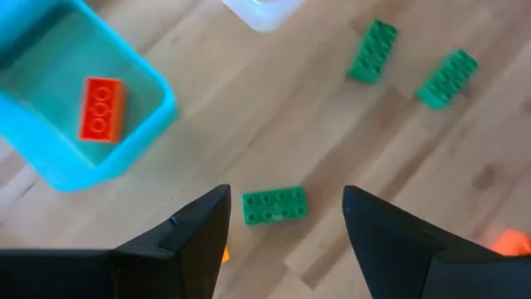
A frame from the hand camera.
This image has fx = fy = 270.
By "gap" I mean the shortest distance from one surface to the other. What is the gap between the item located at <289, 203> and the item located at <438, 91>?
Roughly 17 centimeters.
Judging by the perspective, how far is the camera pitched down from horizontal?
Roughly 84 degrees.
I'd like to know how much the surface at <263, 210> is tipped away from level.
Roughly 2 degrees.
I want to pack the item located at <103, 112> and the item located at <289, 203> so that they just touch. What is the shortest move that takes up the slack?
Roughly 14 centimeters.
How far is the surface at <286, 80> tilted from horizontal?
Roughly 0 degrees.
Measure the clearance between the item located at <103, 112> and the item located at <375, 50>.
Roughly 24 centimeters.
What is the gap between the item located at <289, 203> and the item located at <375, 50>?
Roughly 13 centimeters.
